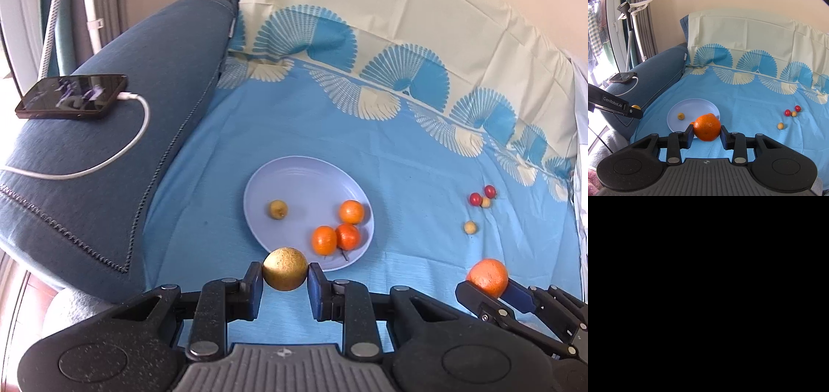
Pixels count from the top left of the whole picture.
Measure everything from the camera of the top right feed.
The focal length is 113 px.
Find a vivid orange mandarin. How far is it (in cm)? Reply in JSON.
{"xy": [707, 129], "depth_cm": 11.8}
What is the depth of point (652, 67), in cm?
48.9
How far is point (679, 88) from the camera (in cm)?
57.4
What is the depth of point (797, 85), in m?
0.525
